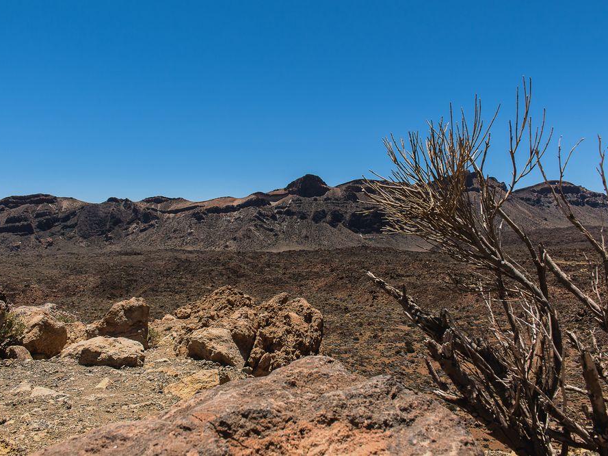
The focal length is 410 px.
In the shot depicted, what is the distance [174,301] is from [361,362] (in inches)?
612

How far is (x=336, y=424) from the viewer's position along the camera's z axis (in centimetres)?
216

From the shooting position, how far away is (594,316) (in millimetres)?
2973

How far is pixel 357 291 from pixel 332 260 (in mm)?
14651

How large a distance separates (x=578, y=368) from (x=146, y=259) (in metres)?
45.6

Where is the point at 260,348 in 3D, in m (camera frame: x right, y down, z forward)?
(-0.79, 2.21, 7.48)

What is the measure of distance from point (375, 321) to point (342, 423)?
54.5 ft

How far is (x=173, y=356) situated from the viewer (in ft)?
25.9

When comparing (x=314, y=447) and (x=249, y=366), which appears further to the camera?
(x=249, y=366)

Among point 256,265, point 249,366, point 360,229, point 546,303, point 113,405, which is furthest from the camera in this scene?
point 360,229

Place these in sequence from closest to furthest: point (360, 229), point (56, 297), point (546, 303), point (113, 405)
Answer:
point (546, 303)
point (113, 405)
point (56, 297)
point (360, 229)

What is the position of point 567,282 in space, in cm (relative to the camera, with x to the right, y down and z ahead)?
(194, 40, 296)

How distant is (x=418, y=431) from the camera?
6.72 ft

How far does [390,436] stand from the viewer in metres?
2.04

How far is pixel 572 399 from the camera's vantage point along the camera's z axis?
859 cm

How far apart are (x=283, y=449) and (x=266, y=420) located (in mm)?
163

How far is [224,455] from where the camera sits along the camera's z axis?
1.92m

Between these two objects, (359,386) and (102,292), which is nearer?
(359,386)

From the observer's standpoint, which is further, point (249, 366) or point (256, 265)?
point (256, 265)

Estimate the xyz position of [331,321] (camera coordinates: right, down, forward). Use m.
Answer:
(1.27, 4.33, 18.79)

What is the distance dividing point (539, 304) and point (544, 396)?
2.79 ft

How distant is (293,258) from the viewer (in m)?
45.1

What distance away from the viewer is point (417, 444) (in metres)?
1.96
